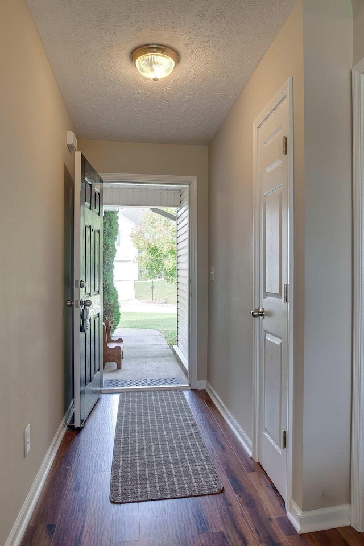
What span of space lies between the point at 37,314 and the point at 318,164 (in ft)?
5.40

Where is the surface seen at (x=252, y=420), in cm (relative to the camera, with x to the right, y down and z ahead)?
(45, 94, 231)

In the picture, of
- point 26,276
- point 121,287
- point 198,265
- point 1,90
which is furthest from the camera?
point 121,287

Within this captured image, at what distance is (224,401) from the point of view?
3.01 m

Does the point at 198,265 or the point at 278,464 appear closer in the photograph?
the point at 278,464

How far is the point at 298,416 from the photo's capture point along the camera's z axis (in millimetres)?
1697

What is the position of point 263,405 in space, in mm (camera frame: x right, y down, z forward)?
(489, 792, 2164)

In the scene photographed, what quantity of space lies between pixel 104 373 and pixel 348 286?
11.1ft

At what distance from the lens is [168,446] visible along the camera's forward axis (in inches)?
96.5

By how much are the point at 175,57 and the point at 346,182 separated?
1.26 metres

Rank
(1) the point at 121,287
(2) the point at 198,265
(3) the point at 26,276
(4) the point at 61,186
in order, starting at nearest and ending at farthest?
(3) the point at 26,276
(4) the point at 61,186
(2) the point at 198,265
(1) the point at 121,287

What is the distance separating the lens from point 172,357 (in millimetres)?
5258

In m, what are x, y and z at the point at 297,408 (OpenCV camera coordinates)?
(0.55, 0.64, 1.71)

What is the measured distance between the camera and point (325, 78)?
5.46ft

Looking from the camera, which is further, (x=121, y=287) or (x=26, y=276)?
(x=121, y=287)

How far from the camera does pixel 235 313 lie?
9.02 feet

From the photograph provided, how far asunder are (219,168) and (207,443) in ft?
7.46

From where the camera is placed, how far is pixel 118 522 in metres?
1.72

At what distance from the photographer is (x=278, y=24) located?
1.88 m

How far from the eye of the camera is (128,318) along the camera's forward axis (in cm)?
891

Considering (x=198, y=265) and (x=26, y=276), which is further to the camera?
(x=198, y=265)

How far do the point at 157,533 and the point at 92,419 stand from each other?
4.66 feet

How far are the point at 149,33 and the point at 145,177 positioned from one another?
168 centimetres
